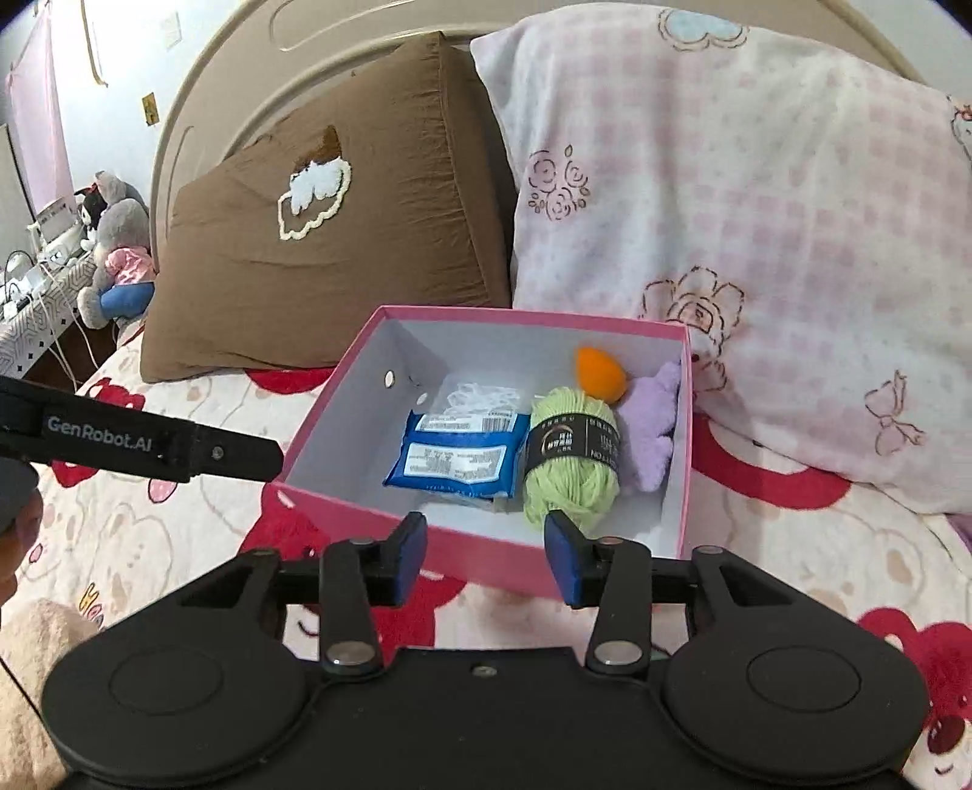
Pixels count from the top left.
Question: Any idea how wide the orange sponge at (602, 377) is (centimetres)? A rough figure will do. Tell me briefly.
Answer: I'd say 5cm.

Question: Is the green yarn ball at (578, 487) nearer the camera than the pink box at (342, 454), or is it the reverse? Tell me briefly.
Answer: The green yarn ball, it seems.

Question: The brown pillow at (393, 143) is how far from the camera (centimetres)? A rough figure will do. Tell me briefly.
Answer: I'd estimate 39cm.

